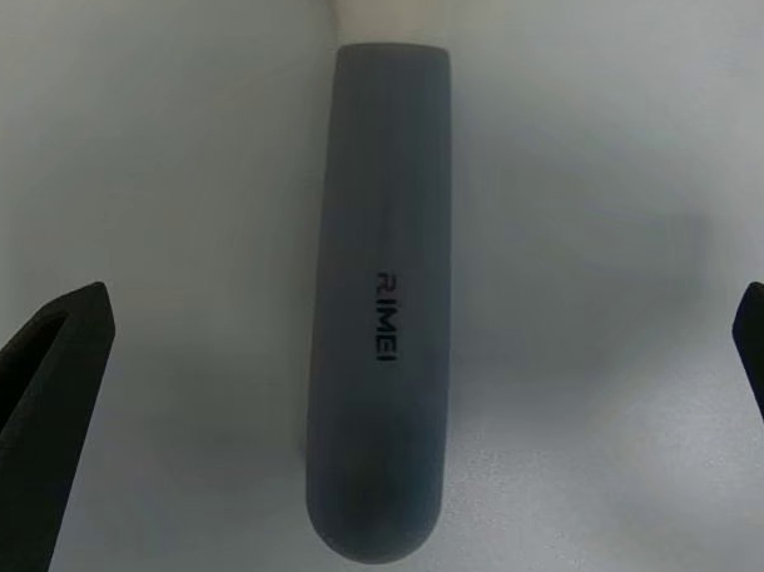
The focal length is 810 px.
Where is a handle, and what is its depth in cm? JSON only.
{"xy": [380, 316], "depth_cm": 11.8}
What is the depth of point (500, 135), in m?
0.15
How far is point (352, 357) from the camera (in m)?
0.12
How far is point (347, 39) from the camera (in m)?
0.14
